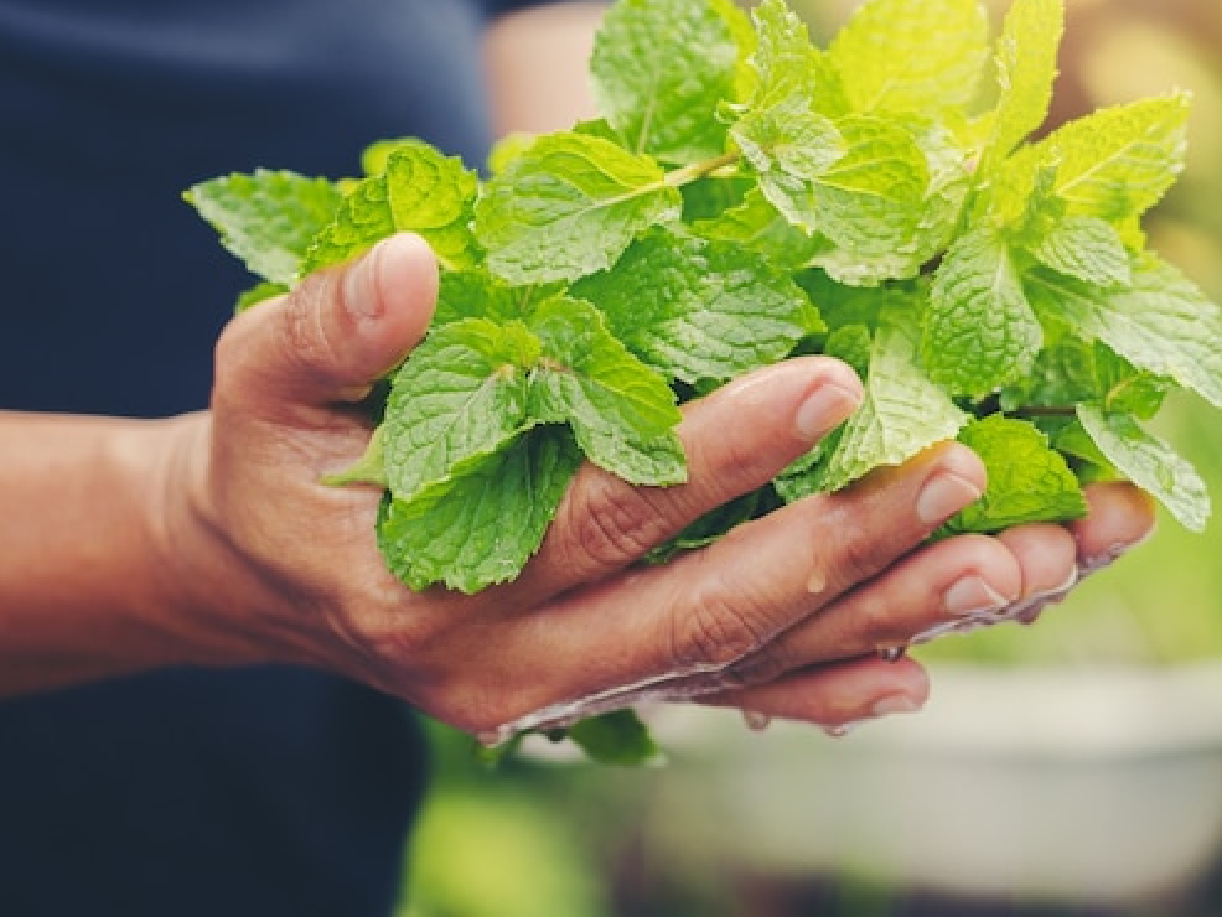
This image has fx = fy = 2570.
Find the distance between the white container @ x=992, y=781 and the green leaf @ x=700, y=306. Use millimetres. 564 mm.
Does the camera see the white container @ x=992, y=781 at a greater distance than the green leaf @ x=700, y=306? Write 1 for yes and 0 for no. 1
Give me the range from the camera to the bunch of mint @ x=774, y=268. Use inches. 18.9 in.
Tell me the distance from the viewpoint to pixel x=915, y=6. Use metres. 0.515 m.
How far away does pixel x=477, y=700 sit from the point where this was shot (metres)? 0.516 m.
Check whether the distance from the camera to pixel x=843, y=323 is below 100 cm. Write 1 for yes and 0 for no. 1
